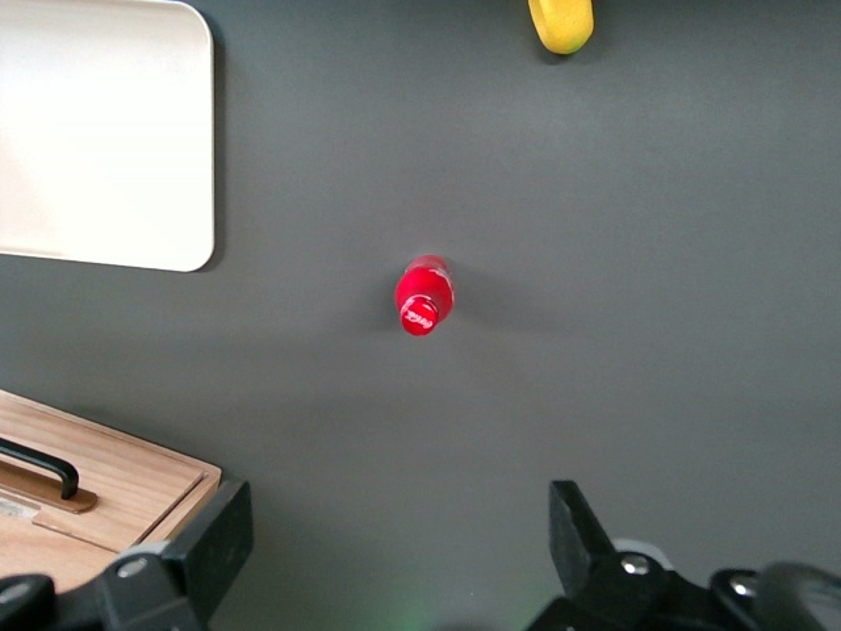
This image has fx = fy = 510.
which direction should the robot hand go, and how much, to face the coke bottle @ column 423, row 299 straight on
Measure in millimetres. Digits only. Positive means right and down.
(7, -37)

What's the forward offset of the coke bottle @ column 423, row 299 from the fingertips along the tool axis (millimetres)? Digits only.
232

